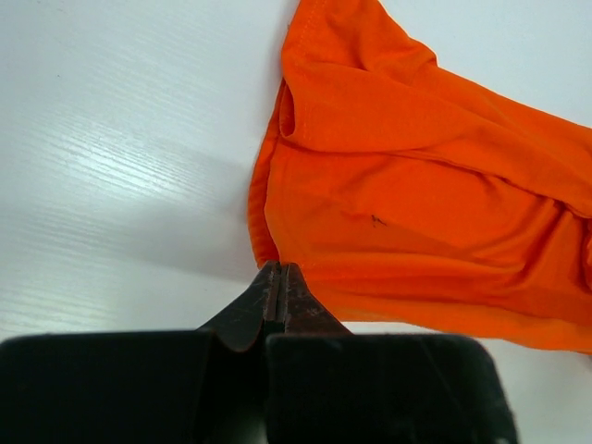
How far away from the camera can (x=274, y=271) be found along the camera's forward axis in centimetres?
12.9

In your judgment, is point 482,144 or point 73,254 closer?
point 73,254

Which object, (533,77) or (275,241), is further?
(533,77)

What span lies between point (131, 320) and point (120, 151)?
11.1 centimetres

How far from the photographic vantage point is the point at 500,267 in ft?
1.130

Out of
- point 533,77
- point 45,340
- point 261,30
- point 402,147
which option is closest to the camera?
point 45,340

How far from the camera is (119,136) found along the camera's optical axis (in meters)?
0.230

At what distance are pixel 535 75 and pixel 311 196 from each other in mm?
272

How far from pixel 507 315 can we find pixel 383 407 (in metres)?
0.385

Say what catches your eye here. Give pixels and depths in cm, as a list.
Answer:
- orange hem [416, 185]: 31.1 cm

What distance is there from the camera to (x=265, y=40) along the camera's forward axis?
0.851 feet

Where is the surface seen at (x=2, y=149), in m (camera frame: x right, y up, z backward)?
(-0.173, 0.045, -0.209)

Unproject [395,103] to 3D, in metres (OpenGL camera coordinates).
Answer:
(0.076, 0.097, -0.283)

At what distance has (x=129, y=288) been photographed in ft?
0.779

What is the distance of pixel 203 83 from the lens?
0.809 feet

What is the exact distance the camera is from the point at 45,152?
0.216m

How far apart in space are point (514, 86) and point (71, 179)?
386 mm

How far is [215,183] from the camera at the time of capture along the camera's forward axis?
0.254 meters
